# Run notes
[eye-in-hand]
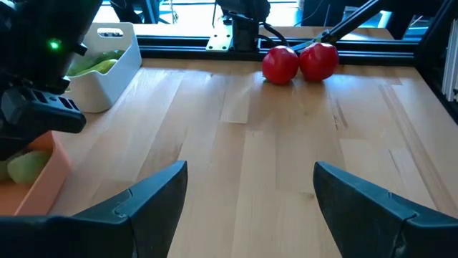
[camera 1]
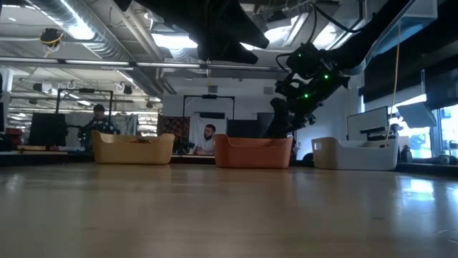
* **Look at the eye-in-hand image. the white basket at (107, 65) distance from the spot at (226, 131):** 25 cm
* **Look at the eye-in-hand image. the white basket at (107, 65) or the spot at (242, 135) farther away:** the white basket at (107, 65)
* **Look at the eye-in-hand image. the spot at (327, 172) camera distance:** 9 cm
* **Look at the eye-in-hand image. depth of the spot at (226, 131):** 36 cm
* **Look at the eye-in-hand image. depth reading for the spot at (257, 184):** 30 cm
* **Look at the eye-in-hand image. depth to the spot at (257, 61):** 49 cm
